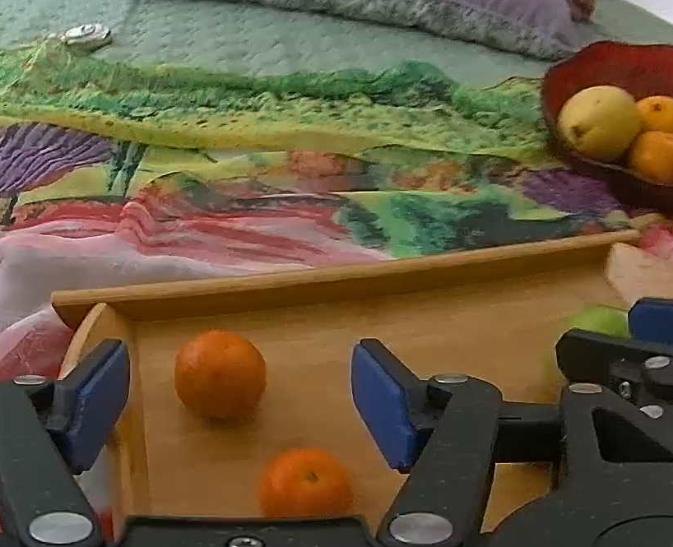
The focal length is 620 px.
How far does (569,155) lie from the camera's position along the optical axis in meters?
0.484

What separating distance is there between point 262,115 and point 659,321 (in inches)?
14.75

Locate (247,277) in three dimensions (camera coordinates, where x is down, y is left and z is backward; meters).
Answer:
(0.002, 0.046, -0.318)

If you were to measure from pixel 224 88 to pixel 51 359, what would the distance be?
0.364 metres

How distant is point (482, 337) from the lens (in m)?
0.326

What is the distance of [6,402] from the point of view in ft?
0.284

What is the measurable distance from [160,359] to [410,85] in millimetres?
421

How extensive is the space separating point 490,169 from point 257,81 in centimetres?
24.7

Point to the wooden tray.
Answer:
(331, 293)

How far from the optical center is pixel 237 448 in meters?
0.257

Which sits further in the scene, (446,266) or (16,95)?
(16,95)

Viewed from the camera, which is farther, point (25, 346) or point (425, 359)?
point (425, 359)

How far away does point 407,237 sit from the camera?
397 millimetres

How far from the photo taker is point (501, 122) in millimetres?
535

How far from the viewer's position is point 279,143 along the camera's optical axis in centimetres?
46.4

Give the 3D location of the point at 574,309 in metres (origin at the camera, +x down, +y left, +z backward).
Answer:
(0.024, -0.144, -0.351)

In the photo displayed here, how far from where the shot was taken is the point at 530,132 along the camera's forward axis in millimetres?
528

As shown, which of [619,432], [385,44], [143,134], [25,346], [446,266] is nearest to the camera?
[619,432]
